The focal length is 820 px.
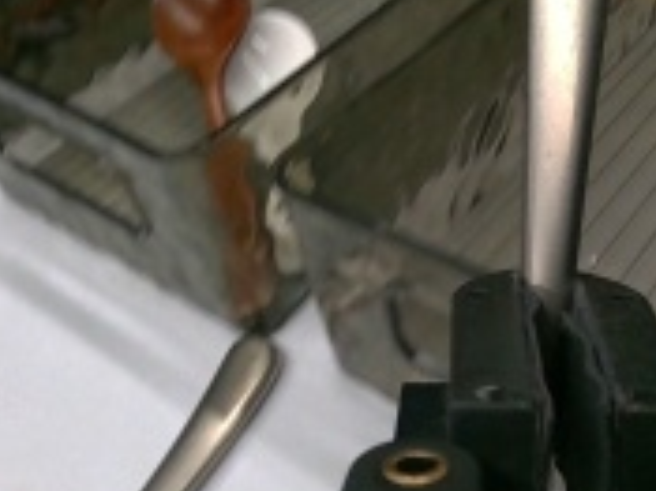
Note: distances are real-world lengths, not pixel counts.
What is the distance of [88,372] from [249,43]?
0.153m

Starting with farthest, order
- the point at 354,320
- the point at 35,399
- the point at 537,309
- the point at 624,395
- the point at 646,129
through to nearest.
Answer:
the point at 646,129
the point at 35,399
the point at 354,320
the point at 537,309
the point at 624,395

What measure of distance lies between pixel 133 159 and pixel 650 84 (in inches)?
8.07

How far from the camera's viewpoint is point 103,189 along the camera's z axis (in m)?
0.282

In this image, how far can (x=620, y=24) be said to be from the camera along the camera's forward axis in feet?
1.072

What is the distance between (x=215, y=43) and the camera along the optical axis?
0.335m

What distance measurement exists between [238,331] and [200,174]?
6.9 centimetres

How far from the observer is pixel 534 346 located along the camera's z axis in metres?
0.081

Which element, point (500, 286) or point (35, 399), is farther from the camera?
point (35, 399)

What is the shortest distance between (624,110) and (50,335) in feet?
0.734

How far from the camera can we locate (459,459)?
68mm

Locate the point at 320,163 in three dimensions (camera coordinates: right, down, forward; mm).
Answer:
(-1, -21, 209)

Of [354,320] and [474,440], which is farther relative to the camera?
[354,320]

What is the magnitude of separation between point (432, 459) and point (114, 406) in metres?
0.207

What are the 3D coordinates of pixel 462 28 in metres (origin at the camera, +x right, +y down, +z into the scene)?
(0.040, -0.063, 0.237)

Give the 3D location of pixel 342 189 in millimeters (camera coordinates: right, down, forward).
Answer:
(5, -15, 220)

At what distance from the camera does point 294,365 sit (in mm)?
257

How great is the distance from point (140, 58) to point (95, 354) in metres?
0.158

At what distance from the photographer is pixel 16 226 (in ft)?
1.096

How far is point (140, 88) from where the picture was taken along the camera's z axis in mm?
383

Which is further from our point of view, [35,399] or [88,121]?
[35,399]

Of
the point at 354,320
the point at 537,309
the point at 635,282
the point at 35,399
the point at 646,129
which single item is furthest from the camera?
the point at 646,129

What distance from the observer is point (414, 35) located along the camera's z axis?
0.850ft
